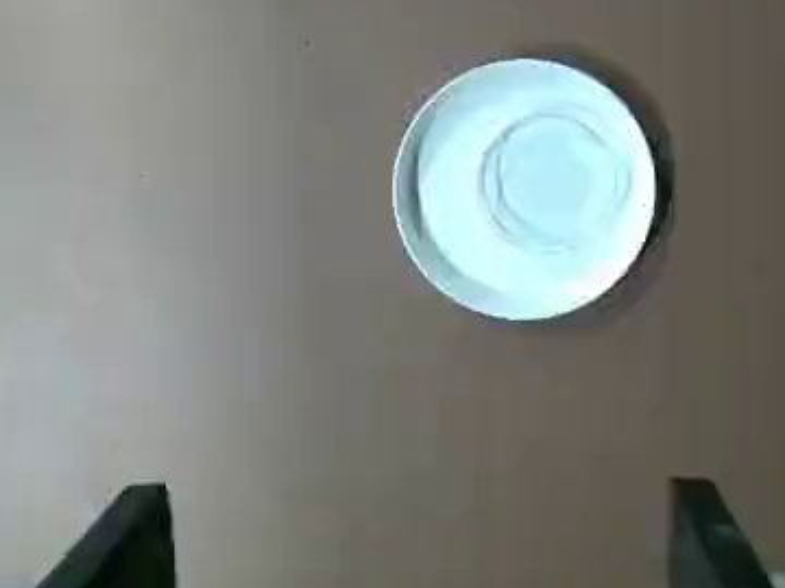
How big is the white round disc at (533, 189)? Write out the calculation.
Real size ~ 18.5 cm
Endpoints: (393, 189), (655, 189)
Apparent size = 655 - 393 = 262 px
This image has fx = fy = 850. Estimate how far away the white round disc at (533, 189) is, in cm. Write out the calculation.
Distance = focal length * real size / apparent size = 850 * 18.5 / 262 = 60.0 cm
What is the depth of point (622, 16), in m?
0.596
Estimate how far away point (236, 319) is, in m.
0.626
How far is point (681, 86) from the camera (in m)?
0.602
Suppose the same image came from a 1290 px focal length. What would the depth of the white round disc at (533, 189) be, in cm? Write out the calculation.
Distance = focal length * real size / apparent size = 1290 * 18.5 / 262 = 91.1 cm
